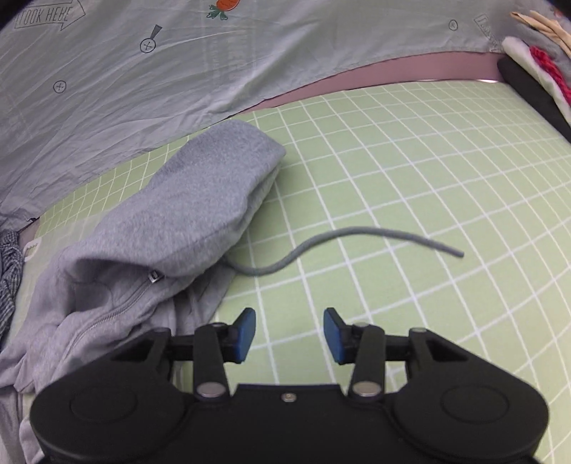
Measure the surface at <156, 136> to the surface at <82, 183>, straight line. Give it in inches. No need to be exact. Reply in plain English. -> The surface at <82, 183> lies at a distance from the surface at <156, 136> of about 8 inches.
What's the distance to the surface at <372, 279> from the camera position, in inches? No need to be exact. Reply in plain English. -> The distance between the lens and the surface at <372, 279> is 8 inches.
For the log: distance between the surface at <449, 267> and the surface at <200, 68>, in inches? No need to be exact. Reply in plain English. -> The Euclidean distance from the surface at <449, 267> to the surface at <200, 68> measures 17 inches.
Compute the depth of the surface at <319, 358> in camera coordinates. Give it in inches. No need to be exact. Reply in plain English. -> The distance from the camera to the surface at <319, 358> is 7 inches.
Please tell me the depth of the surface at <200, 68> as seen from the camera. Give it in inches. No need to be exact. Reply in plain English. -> In this image, the depth of the surface at <200, 68> is roughly 13 inches.
